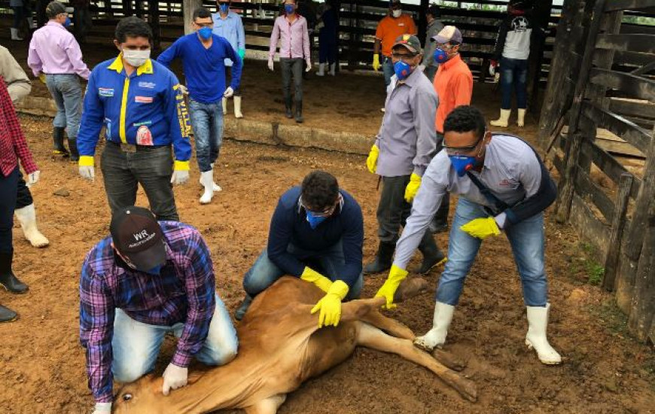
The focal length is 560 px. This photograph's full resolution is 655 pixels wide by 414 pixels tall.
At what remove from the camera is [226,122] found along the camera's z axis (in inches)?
344

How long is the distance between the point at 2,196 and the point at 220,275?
171 centimetres

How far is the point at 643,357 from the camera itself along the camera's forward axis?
376 centimetres

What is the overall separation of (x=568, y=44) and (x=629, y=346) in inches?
201

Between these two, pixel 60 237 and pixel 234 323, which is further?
pixel 60 237

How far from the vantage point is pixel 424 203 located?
3443 millimetres

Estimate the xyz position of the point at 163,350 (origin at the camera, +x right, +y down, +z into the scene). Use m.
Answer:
(-1.08, 0.95, 3.72)

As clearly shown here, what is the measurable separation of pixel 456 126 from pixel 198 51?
12.5 feet

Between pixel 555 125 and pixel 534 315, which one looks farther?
pixel 555 125

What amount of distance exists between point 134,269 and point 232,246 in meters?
2.52

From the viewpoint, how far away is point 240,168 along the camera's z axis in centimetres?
760

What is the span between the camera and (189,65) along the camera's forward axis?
19.8 ft

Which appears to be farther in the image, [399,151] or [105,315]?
[399,151]

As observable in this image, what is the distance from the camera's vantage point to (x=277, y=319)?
3.35 metres

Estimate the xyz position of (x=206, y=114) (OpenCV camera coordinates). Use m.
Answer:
(-1.31, -1.00, 6.11)

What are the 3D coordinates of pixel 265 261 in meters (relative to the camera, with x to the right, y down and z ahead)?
(-0.43, 0.38, 3.92)

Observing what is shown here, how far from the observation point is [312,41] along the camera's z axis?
1312 cm

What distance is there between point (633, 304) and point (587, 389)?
924 millimetres

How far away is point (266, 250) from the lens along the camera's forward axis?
3.86 metres

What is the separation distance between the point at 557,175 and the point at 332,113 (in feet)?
12.5

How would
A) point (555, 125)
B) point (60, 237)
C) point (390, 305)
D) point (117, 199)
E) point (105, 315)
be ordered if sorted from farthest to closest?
point (555, 125)
point (60, 237)
point (117, 199)
point (390, 305)
point (105, 315)

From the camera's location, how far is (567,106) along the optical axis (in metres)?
6.68

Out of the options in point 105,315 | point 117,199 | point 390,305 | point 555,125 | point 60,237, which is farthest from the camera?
point 555,125
